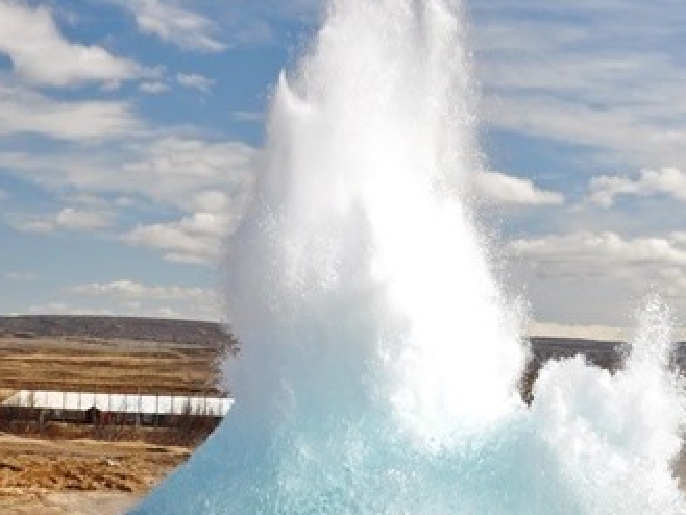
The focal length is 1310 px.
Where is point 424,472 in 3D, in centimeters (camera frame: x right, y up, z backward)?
(58, -153, -922)

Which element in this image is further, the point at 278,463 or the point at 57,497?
the point at 57,497

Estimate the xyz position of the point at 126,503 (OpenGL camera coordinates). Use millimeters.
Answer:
(-2425, -2752, -14547)

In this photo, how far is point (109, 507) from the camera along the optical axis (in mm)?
13951

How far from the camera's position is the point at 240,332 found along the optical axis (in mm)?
10027

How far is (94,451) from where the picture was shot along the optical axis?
20.4m

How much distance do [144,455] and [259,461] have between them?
11057 mm

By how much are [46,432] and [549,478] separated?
1612 centimetres

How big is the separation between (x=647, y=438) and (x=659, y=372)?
0.61 m

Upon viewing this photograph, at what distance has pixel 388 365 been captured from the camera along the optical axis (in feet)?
31.6

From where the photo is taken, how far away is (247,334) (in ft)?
32.7

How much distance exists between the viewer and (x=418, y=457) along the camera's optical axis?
30.5ft

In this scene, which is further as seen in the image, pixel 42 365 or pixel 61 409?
pixel 42 365

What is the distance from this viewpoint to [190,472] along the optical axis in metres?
9.72

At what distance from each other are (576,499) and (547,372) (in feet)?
3.98

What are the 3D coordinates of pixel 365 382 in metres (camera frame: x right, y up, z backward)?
(0.17, -0.92, -9.61)

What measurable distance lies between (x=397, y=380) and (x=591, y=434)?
1503 millimetres

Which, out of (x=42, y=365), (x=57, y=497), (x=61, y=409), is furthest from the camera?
(x=42, y=365)

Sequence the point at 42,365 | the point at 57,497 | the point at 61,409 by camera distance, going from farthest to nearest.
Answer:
the point at 42,365 → the point at 61,409 → the point at 57,497

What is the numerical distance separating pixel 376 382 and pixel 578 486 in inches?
65.0

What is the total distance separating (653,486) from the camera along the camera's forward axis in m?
9.51

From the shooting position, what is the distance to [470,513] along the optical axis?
9.04 meters
